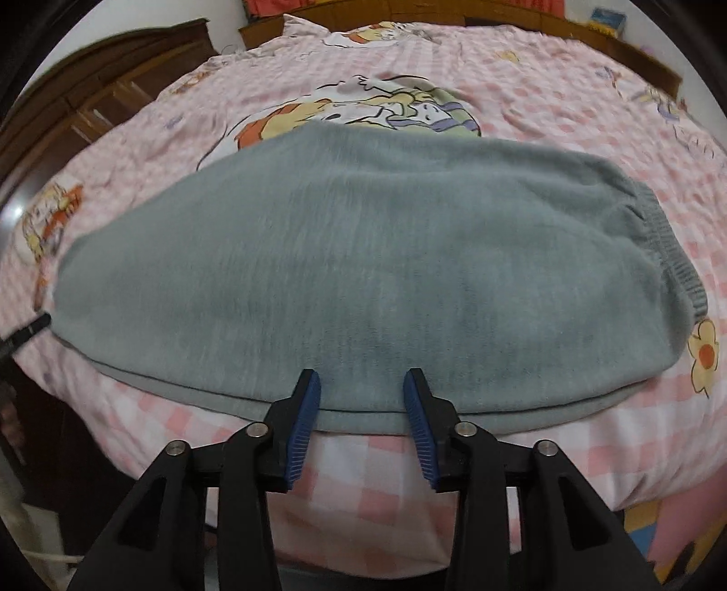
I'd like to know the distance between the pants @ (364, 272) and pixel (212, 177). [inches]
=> 6.6 in
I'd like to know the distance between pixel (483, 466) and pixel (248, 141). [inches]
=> 12.6 in
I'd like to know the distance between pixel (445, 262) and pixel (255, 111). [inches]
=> 15.9 in
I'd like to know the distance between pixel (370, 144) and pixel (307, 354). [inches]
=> 5.6 in
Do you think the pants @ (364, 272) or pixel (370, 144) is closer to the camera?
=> the pants @ (364, 272)
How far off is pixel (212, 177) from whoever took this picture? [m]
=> 0.191 m
